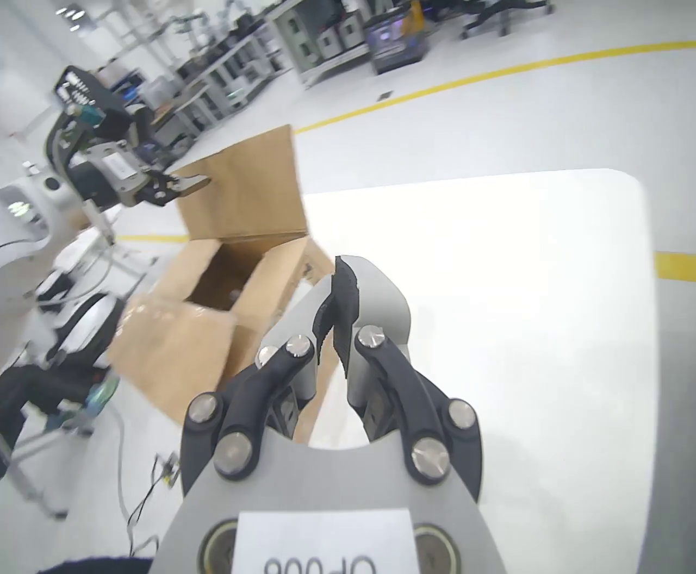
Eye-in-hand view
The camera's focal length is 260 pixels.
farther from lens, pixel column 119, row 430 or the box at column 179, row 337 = pixel column 119, row 430
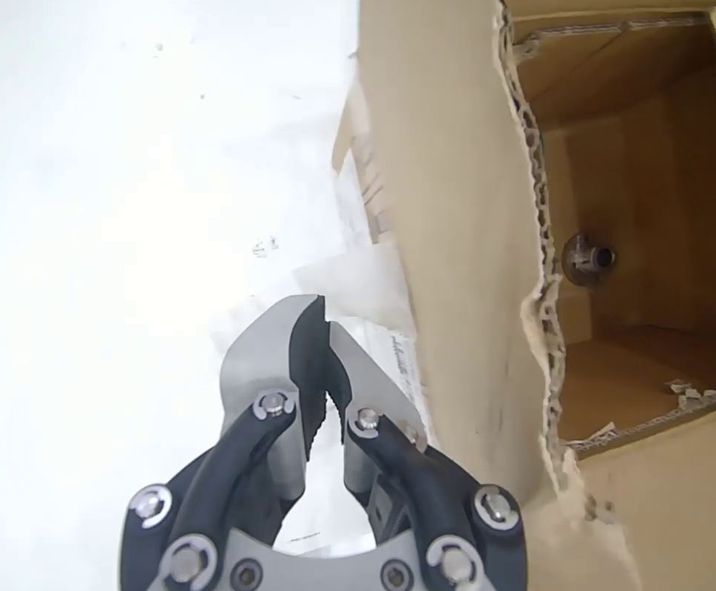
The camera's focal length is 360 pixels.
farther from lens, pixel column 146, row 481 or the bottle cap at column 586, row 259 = the bottle cap at column 586, row 259
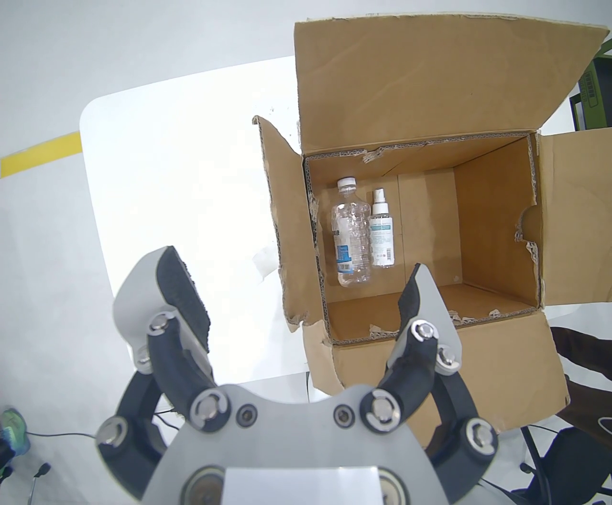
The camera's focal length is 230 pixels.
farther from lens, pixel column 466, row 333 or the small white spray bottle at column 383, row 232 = the small white spray bottle at column 383, row 232
